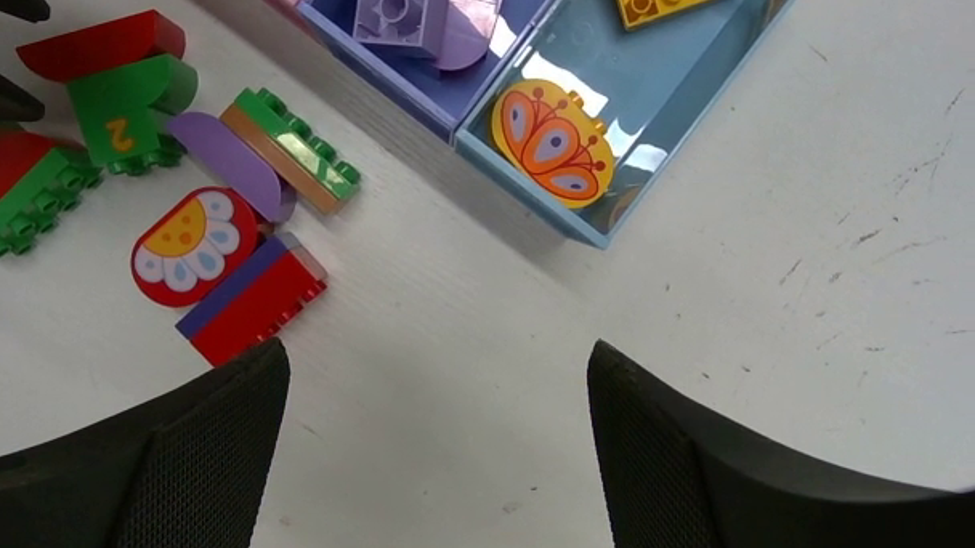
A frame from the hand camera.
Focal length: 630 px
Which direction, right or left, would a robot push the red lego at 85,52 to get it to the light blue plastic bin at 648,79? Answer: right
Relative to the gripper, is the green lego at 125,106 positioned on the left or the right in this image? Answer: left
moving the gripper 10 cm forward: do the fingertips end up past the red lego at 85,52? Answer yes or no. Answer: no
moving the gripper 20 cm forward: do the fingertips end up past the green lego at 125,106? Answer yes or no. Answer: yes
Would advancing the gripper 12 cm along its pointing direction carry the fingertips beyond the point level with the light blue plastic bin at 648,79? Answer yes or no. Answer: no
